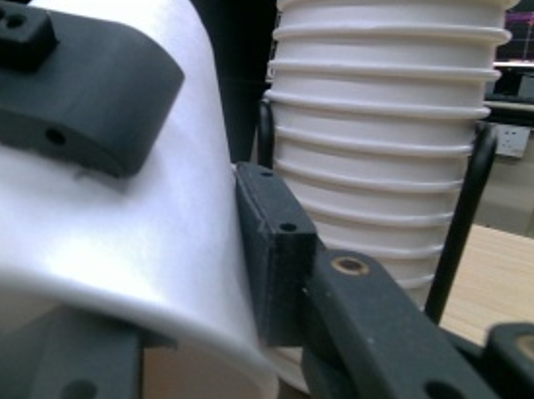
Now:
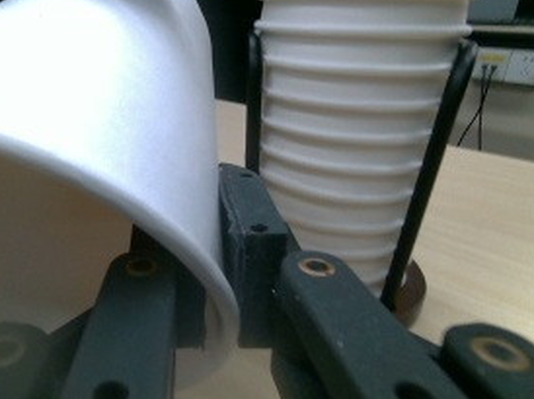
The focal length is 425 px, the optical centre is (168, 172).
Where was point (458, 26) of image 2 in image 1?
[477, 108]
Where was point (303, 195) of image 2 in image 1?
hidden
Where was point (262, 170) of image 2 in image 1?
hidden
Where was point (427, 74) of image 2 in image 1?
[447, 155]
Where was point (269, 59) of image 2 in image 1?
[282, 130]
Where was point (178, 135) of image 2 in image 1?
[197, 218]
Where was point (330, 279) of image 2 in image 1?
on the gripper
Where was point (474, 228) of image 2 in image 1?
[483, 309]
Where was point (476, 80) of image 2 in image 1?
hidden
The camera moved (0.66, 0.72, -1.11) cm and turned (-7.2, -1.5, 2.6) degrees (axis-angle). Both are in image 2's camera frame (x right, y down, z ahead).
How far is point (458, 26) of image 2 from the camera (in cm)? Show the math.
In image 1: (477, 108)
Lens distortion: small
Without the rotation = (477, 108) rotated by (7.2, 1.5, -2.6) degrees = (499, 35)
Shift in x = 499 - 458 = 41 px
Pixels from centre = 499 - 168 = 331 px
Depth = (focal length * move right - pixels from centre * move ahead) / shift = (425 * 0.66 - 331 * (-1.11)) / 41 = (280.5 - (-367.41)) / 41 = 647.91 / 41 = 15.8 cm
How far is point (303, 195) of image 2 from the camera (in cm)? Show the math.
In image 1: hidden, so can't triangulate
Estimated depth ≈ 18.3 cm
